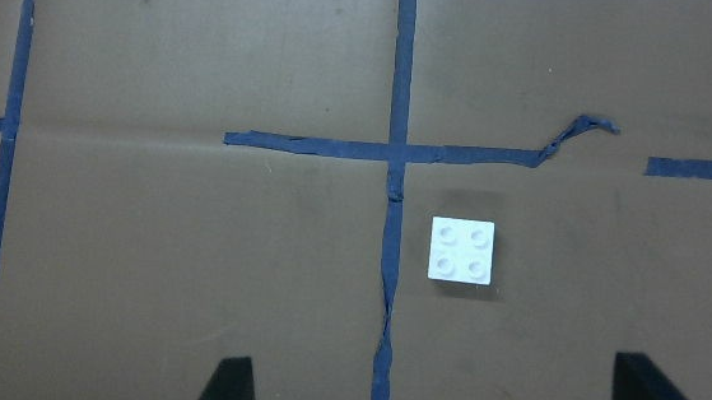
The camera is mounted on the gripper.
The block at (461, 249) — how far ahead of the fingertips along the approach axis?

About 14.3 cm, forward only.

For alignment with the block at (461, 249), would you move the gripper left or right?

Right for the block at (461, 249).

